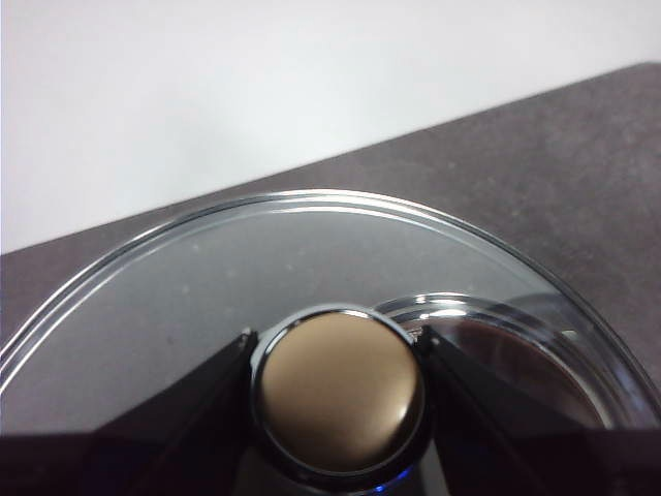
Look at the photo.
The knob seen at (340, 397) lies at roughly 99mm from the camera.
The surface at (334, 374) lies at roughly 102mm from the camera.
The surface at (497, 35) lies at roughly 827mm from the camera.
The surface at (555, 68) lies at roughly 923mm from the camera.
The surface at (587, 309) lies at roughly 182mm from the camera.
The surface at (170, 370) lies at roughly 203mm from the camera.
